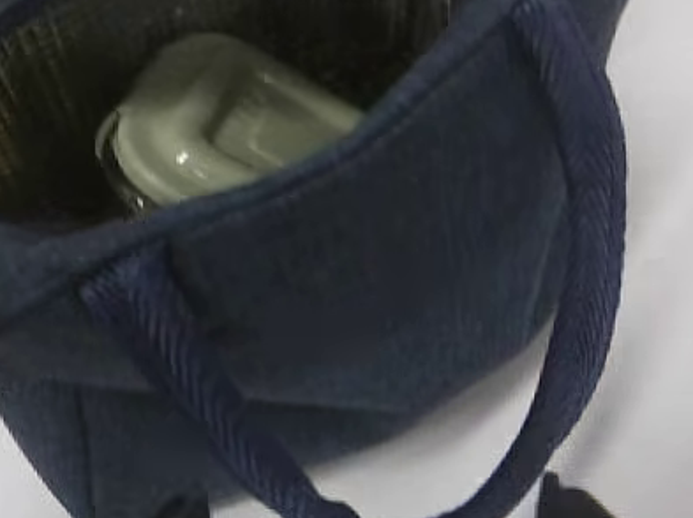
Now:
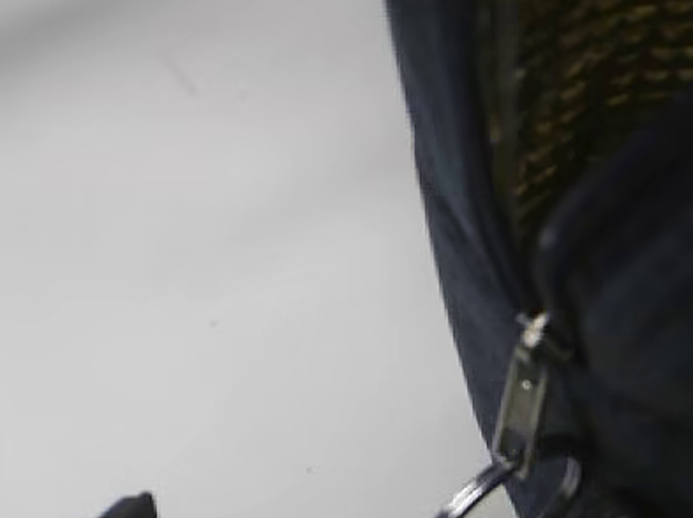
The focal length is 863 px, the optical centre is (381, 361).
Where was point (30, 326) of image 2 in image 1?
out of view
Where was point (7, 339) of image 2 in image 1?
out of view
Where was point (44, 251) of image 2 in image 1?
out of view
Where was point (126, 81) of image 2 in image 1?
out of view
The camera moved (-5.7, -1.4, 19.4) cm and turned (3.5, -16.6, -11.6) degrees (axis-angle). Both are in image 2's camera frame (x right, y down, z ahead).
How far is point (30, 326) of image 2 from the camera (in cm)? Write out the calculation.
Same point in image 1: out of view, so can't triangulate
Estimated depth ≈ 24.8 cm
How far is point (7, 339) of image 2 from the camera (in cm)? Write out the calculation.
Same point in image 1: out of view, so can't triangulate
Estimated depth ≈ 24.6 cm
